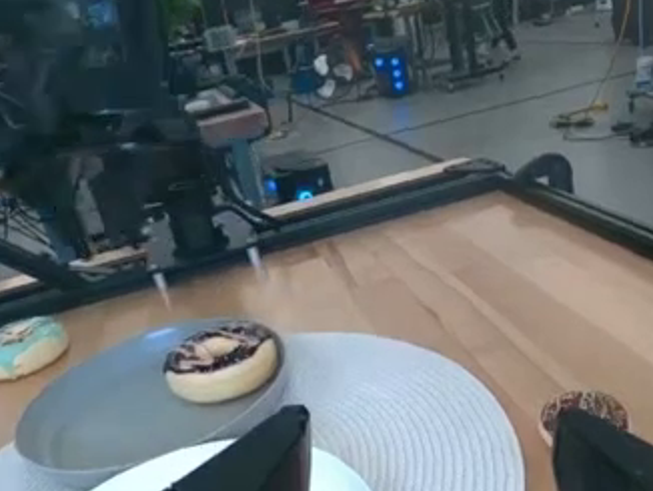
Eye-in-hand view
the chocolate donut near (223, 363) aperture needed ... 7.9 centimeters.
